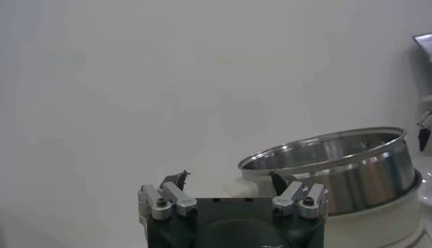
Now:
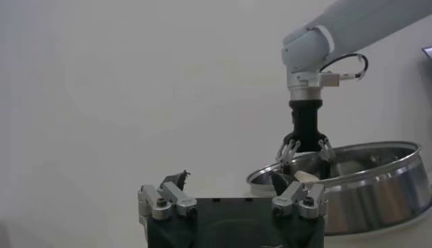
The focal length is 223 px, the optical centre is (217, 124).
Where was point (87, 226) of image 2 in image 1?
[81, 214]
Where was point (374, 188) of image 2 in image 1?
[360, 171]
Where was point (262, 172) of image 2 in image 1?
[253, 158]
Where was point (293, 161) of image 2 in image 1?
[285, 147]
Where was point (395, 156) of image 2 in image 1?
[381, 141]
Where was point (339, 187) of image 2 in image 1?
[328, 171]
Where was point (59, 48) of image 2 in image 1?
[45, 35]
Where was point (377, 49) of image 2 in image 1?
[369, 36]
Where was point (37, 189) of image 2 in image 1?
[29, 178]
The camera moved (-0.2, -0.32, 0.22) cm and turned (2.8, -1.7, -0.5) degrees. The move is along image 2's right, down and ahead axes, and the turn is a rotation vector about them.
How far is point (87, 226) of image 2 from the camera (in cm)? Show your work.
Match in image 1: (81, 214)
Lens distortion: small
Corrected for the turn = (81, 214) rotated by (-2.8, 1.7, 0.5) degrees = (86, 224)
Disparity in y = 224 - 226 = -2 px, too small to triangulate
Estimated depth ~ 61.6 cm
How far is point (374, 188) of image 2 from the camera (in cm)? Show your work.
Match in image 1: (360, 171)
Lens distortion: small
Corrected for the turn = (360, 171) rotated by (-2.8, 1.7, 0.5) degrees = (371, 185)
Disparity in x = 371 - 374 = -3 px, too small to triangulate
Estimated depth ~ 27.7 cm
